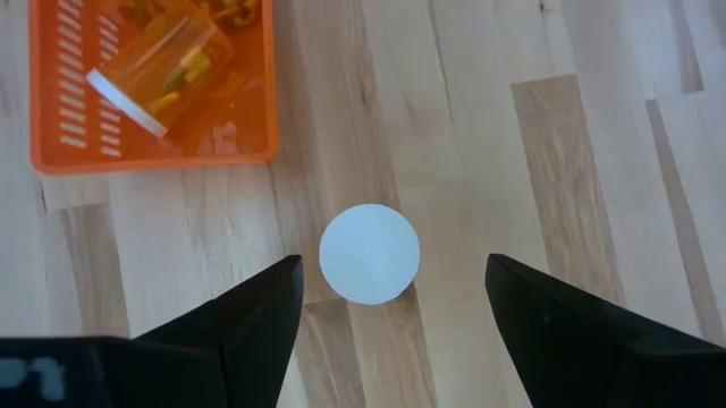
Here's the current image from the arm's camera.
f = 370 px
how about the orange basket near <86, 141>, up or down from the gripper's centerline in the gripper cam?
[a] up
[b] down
a

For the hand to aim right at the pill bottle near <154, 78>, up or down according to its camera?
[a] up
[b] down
a

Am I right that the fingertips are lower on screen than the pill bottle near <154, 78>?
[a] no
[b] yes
b

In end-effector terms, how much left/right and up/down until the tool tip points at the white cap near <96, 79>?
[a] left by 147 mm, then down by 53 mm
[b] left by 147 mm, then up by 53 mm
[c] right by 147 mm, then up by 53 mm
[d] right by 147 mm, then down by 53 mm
b

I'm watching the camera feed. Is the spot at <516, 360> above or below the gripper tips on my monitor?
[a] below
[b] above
a

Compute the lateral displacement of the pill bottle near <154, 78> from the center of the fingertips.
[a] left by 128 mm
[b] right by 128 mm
a

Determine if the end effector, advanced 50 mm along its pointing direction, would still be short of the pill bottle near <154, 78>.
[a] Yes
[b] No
a

